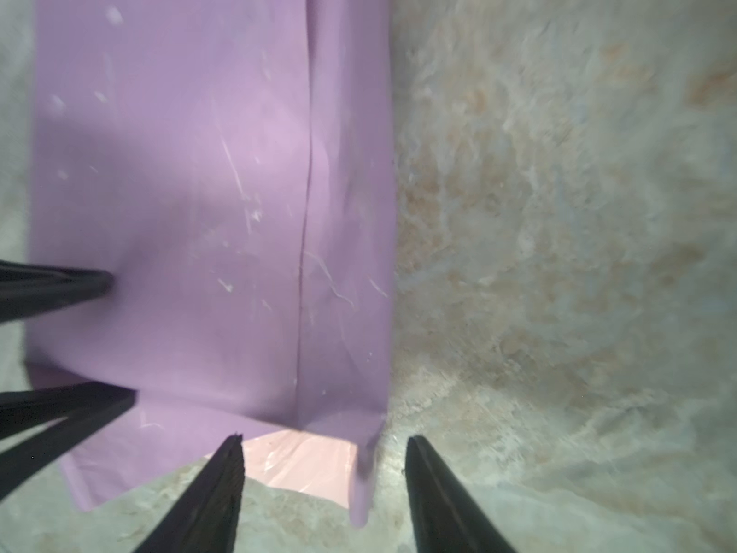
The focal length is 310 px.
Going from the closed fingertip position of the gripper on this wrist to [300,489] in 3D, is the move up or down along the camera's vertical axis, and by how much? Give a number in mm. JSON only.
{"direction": "down", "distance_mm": 59}

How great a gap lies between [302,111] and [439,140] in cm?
8.5

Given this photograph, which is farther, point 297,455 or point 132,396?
point 297,455

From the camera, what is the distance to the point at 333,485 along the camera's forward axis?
16.4cm

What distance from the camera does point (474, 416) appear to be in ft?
0.496

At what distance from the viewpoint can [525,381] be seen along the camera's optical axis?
0.147 m

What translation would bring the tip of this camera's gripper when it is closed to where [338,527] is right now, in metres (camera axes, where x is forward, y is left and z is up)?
(0.070, 0.003, -0.074)

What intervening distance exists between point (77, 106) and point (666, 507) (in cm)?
26.8

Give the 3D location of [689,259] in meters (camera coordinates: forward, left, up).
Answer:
(0.137, -0.121, 0.006)

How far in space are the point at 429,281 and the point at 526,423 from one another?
0.232ft

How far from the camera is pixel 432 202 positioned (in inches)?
6.07

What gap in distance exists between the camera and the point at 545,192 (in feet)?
0.478

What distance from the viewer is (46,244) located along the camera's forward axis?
0.344ft

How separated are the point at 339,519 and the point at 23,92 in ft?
1.227

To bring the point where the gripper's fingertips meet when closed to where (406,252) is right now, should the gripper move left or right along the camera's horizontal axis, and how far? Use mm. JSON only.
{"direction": "right", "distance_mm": 31}

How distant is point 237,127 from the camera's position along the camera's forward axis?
9.1 cm

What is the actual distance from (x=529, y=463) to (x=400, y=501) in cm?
6.2

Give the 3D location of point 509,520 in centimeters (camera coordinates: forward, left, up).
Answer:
(14.8, -6.2, -10.2)

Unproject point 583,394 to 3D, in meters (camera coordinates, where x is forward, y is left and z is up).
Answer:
(0.143, -0.088, -0.046)

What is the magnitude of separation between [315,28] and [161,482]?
0.248 m

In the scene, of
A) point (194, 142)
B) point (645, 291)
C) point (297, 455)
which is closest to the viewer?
point (194, 142)

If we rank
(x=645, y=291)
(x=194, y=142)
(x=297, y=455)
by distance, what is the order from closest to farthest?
1. (x=194, y=142)
2. (x=645, y=291)
3. (x=297, y=455)

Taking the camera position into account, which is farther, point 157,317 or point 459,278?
point 459,278

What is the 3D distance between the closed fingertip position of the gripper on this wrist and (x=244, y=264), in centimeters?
6.0

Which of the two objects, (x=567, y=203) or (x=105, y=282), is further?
(x=567, y=203)

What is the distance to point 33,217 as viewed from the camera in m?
0.106

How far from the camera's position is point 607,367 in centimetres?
14.2
